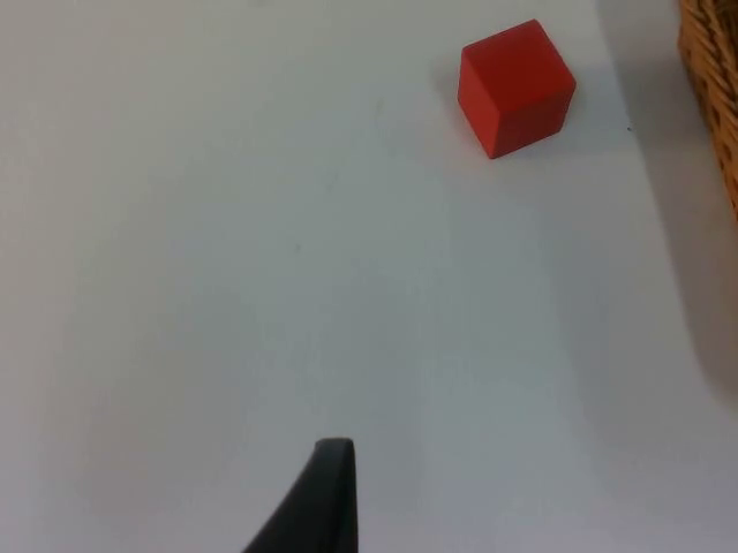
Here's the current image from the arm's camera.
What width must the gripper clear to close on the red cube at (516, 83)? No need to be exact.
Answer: 6 cm.
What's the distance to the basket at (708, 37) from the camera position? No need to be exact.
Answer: 38 cm.
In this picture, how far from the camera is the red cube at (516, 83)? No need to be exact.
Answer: 39 cm.
